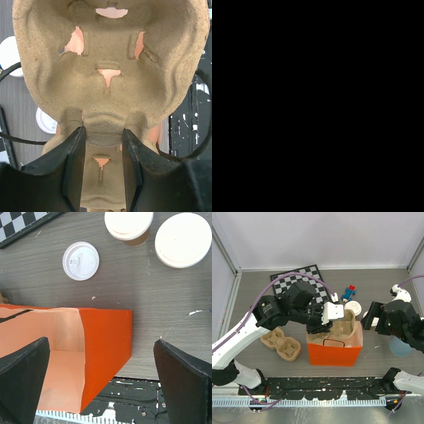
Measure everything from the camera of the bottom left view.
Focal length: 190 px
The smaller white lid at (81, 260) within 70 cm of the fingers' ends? Yes.
